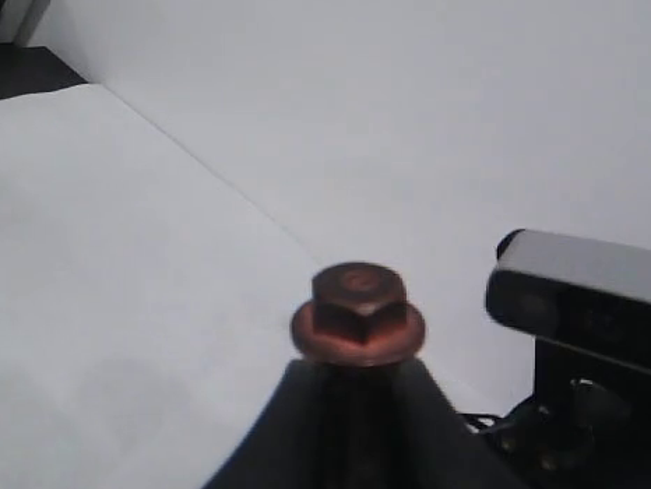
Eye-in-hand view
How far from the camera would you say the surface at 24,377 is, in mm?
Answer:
Depth: 419 mm.
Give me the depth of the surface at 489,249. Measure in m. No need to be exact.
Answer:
Depth: 0.63 m.
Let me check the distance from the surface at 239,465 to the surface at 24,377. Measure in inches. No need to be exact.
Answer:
It's about 15 in.
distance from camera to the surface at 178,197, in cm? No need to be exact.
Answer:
About 66 cm.
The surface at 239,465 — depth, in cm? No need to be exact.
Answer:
8 cm from the camera.
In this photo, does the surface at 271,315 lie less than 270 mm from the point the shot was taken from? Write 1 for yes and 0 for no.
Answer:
0
